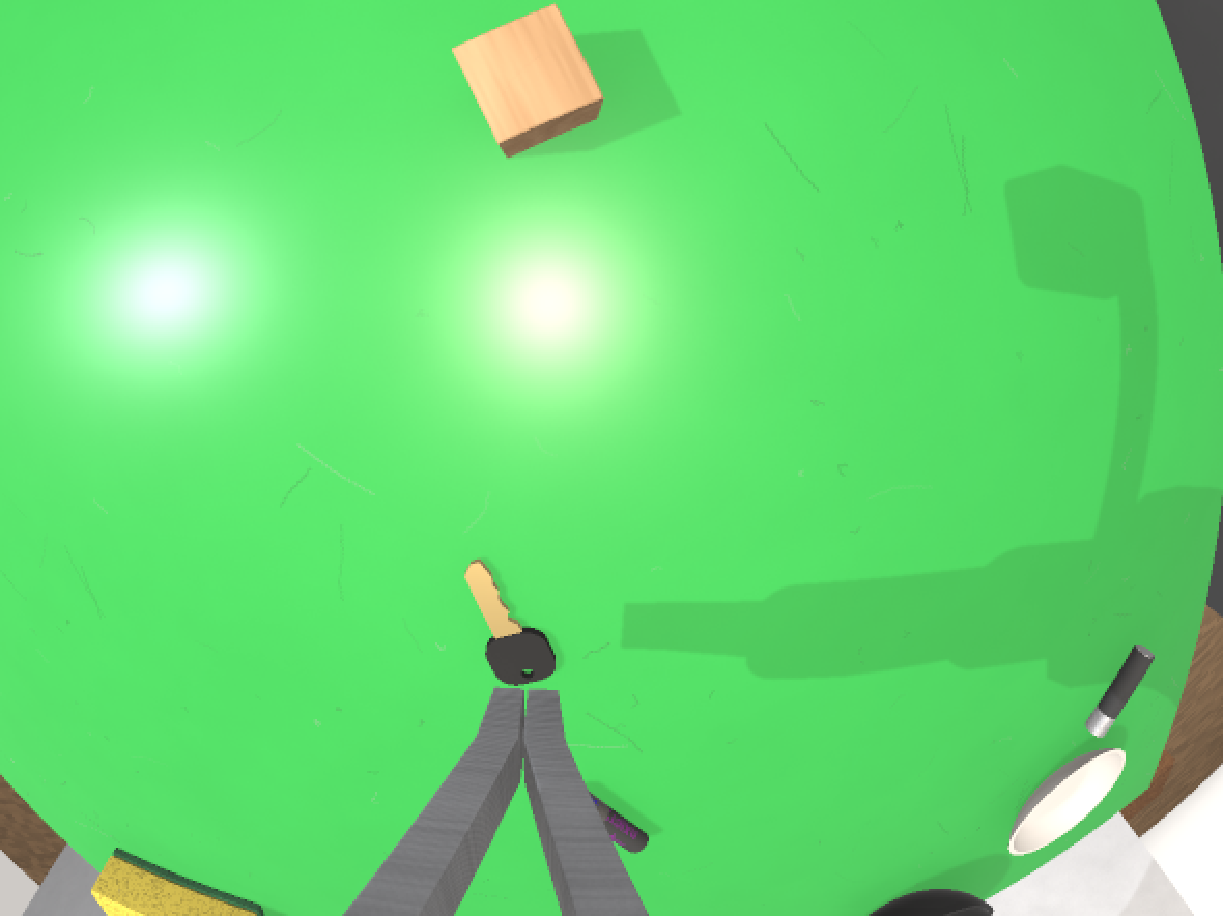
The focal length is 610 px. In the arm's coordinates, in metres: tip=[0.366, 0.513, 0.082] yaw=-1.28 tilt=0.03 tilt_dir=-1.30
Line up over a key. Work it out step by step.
Key: pixel (508, 635)
Spot straight below the gripper: (532, 620)
Error right in the image ~ -0.007 m
Error up in the image ~ -0.004 m
Image right, in the arm's axes = (cos(yaw), sin(yaw)) = (cos(-1.28), sin(-1.28)) = (0.287, -0.958)
Image up, in the arm's axes = (-sin(yaw), cos(yaw)) = (0.958, 0.287)
Move = error right * image right + error up * image up = -0.007 * (0.287, -0.958) + (-0.004) * (0.958, 0.287) = (-0.006, 0.006) m
Goal = tip + move = (0.366, 0.513) + (-0.006, 0.006) = (0.360, 0.519) m
Distance to move = sqrt((-0.006)**2 + 0.006**2) = 0.008 m
Lined up to begin with (within 0.02 m)? 0.008 < 0.02, so yes
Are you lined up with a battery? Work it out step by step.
Battery: pixel (620, 827)
Spot straight below the gripper: (532, 620)
Error right in the image ~ 0.033 m
Error up in the image ~ -0.096 m
Image right, in the arm's axes = (cos(yaw), sin(yaw)) = (cos(-1.28), sin(-1.28)) = (0.287, -0.958)
Image up, in the arm's axes = (-sin(yaw), cos(yaw)) = (0.958, 0.287)
Move = error right * image right + error up * image up = 0.033 * (0.287, -0.958) + (-0.096) * (0.958, 0.287) = (-0.082, -0.059) m
Goal = tip + move = (0.366, 0.513) + (-0.082, -0.059) = (0.284, 0.454) m
Distance to move = sqrt((-0.082)**2 + (-0.059)**2) = 0.101 m
Lined up (within 0.02 m)? 0.101 >= 0.02, so no
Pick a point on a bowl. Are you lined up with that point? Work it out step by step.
Bowl: pixel (1066, 798)
Spot straight below the gripper: (532, 620)
Error right in the image ~ 0.312 m
Error up in the image ~ -0.171 m
Image right, in the arm's axes = (cos(yaw), sin(yaw)) = (cos(-1.28), sin(-1.28)) = (0.287, -0.958)
Image up, in the arm's axes = (-sin(yaw), cos(yaw)) = (0.958, 0.287)
Move = error right * image right + error up * image up = 0.312 * (0.287, -0.958) + (-0.171) * (0.958, 0.287) = (-0.074, -0.348) m
Goal = tip + move = (0.366, 0.513) + (-0.074, -0.348) = (0.292, 0.165) m
Distance to move = sqrt((-0.074)**2 + (-0.348)**2) = 0.356 m
Lined up (within 0.02 m)? 0.356 >= 0.02, so no
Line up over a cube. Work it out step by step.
Cube: pixel (529, 79)
Spot straight below the gripper: (532, 620)
Error right in the image ~ 0.001 m
Error up in the image ~ 0.143 m
Image right, in the arm's axes = (cos(yaw), sin(yaw)) = (cos(-1.28), sin(-1.28)) = (0.287, -0.958)
Image up, in the arm's axes = (-sin(yaw), cos(yaw)) = (0.958, 0.287)
Move = error right * image right + error up * image up = 0.001 * (0.287, -0.958) + 0.143 * (0.958, 0.287) = (0.137, 0.040) m
Goal = tip + move = (0.366, 0.513) + (0.137, 0.040) = (0.503, 0.553) m
Distance to move = sqrt(0.137**2 + 0.040**2) = 0.143 m
Lined up to begin with (within 0.02 m)? 0.143 >= 0.02, so no
